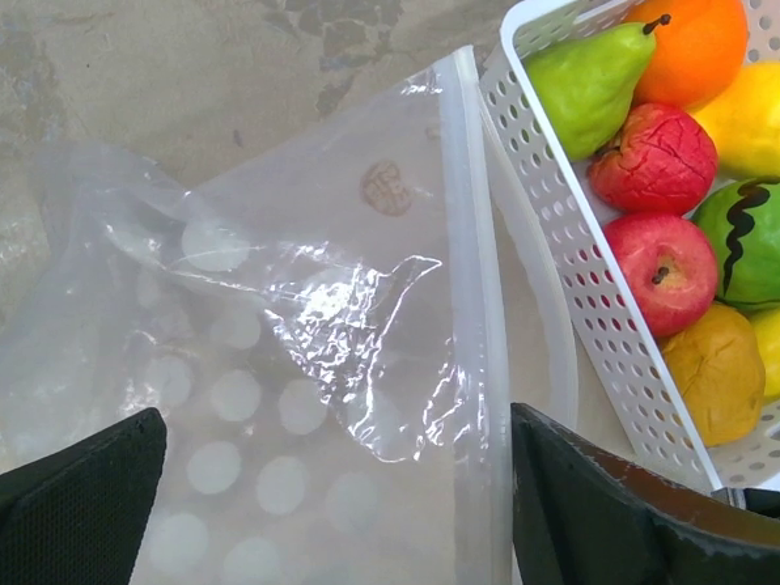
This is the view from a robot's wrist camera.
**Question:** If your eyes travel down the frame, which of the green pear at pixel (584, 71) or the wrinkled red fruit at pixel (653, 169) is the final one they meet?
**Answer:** the wrinkled red fruit

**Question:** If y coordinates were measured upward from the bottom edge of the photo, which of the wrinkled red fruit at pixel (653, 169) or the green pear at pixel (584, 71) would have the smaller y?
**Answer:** the wrinkled red fruit

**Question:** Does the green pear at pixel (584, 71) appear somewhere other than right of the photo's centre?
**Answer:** no

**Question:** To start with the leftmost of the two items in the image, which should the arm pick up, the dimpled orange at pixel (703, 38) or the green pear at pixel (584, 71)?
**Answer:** the green pear

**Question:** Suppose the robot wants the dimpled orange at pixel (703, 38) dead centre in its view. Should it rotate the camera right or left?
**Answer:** right

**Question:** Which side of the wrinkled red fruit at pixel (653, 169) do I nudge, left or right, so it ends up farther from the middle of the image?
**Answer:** left

